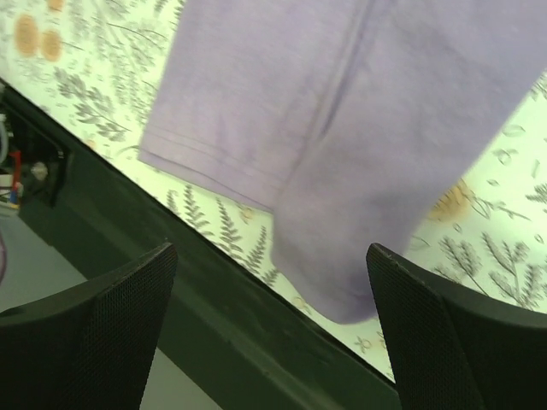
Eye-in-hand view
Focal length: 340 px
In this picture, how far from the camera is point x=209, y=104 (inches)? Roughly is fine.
around 10 inches
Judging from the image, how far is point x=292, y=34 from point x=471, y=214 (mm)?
around 152 millimeters
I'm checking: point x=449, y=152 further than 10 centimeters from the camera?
yes
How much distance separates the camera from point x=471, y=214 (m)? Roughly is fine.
around 0.18 meters
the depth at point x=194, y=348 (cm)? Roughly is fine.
around 29 centimeters
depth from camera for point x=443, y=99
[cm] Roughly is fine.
around 18 centimeters
